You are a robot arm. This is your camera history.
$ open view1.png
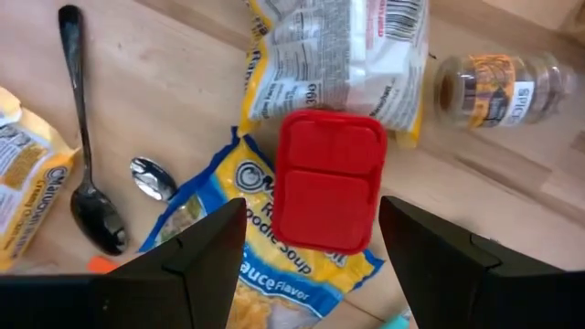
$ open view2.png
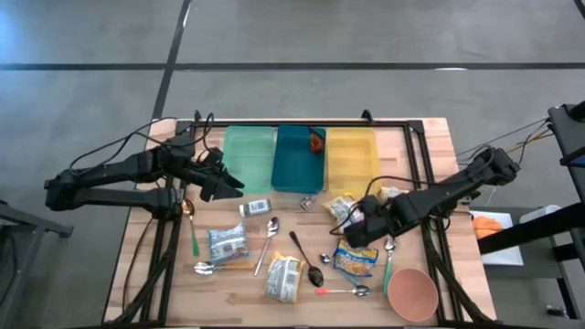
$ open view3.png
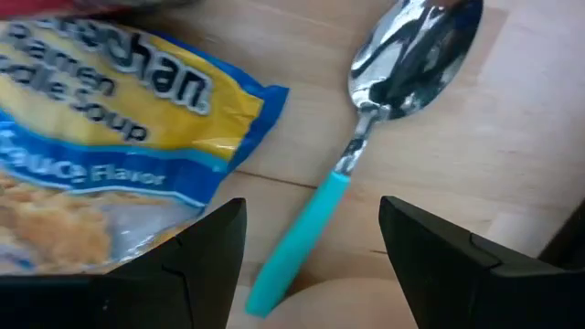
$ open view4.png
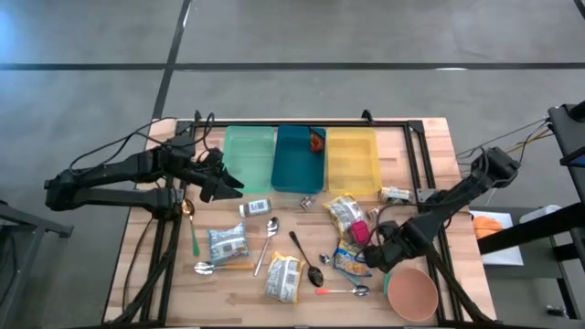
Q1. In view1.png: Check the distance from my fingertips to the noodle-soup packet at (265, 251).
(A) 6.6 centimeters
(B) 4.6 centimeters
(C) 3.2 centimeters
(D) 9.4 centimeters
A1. (D) 9.4 centimeters

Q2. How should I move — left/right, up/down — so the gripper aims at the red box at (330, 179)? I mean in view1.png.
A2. 0.7 centimeters to the right, then 0.2 centimeters up.

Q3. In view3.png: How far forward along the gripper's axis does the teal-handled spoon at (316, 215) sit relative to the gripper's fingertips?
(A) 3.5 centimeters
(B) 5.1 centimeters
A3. (A) 3.5 centimeters

